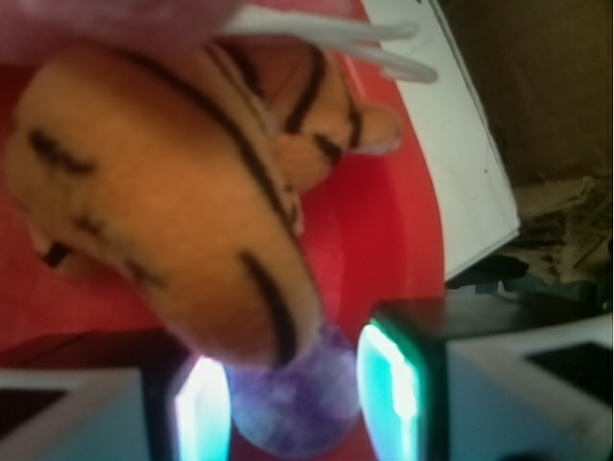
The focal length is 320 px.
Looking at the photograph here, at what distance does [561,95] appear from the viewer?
0.283ft

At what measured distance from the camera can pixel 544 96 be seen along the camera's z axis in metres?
0.090

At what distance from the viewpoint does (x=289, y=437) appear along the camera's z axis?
63 millimetres

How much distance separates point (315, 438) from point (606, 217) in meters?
0.103

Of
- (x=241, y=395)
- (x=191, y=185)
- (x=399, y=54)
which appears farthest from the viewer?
(x=399, y=54)

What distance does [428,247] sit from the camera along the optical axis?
0.217 feet

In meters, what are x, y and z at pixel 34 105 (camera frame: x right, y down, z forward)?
(-0.026, -0.013, 0.029)

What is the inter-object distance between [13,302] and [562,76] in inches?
5.90

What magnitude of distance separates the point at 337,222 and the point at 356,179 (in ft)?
0.041

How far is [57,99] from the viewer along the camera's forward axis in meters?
0.028

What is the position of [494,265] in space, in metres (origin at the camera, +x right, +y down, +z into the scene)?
(0.065, 0.010, 0.098)

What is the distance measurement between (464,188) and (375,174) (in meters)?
0.046

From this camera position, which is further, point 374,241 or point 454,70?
point 454,70

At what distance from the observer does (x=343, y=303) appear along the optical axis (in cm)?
7.7

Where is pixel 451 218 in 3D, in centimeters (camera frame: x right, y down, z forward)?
(4.7, -0.5, 9.2)

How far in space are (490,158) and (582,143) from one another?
0.027 m

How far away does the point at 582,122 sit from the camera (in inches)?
3.33

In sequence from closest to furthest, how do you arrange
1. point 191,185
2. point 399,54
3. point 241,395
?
point 191,185
point 241,395
point 399,54

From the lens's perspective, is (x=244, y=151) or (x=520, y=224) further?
(x=520, y=224)

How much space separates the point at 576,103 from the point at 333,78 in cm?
8.7

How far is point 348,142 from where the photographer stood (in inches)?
1.87

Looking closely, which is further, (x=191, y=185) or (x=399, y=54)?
(x=399, y=54)

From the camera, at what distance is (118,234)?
27mm
